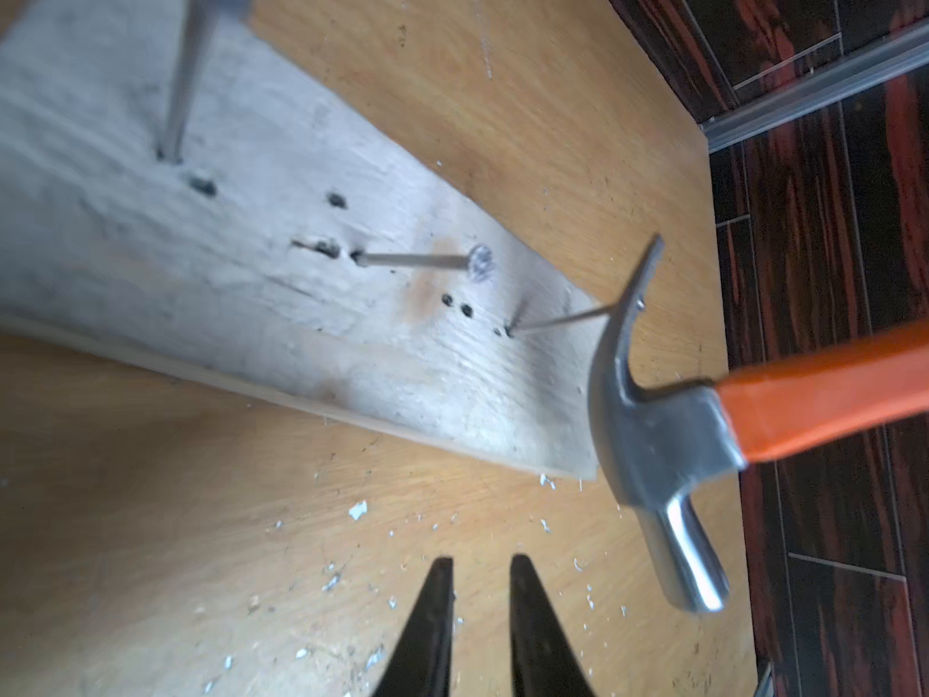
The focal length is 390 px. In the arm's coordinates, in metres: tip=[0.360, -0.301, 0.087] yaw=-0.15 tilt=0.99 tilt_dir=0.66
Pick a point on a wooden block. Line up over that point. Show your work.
Wooden block: pixel (68, 240)
Spot straight below the gripper: (334, 524)
Gap right in the picture ≈ -0.078 m
Gap up in the picture ≈ 0.069 m
Picture right, in the arm's axes = (cos(yaw), sin(yaw)) = (cos(-0.15), sin(-0.15)) = (0.989, -0.149)
Picture up, in the arm's axes = (-sin(yaw), cos(yaw)) = (0.149, 0.989)
Move = gap right × picture right + gap up × picture up = -0.078 × (0.989, -0.149) + 0.069 × (0.149, 0.989) = (-0.067, 0.080) m
Target = tip + move = (0.360, -0.301) + (-0.067, 0.080) = (0.293, -0.221) m
Distance to move = √((-0.067)² + 0.080²) = 0.104 m
Already lined up (within 0.02 m)? 0.104 ≥ 0.02, so no
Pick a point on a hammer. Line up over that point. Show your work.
Hammer: pixel (679, 434)
Spot straight below the gripper: (334, 524)
Gap right in the picture ≈ 0.054 m
Gap up in the picture ≈ 0.031 m
Picture right, in the arm's axes = (cos(yaw), sin(yaw)) = (cos(-0.15), sin(-0.15)) = (0.989, -0.149)
Picture up, in the arm's axes = (-sin(yaw), cos(yaw)) = (0.149, 0.989)
Move = gap right × picture right + gap up × picture up = 0.054 × (0.989, -0.149) + 0.031 × (0.149, 0.989) = (0.058, 0.023) m
Target = tip + move = (0.360, -0.301) + (0.058, 0.023) = (0.418, -0.278) m
Distance to move = √(0.058² + 0.023²) = 0.062 m
Already lined up (within 0.02 m)? 0.062 ≥ 0.02, so no
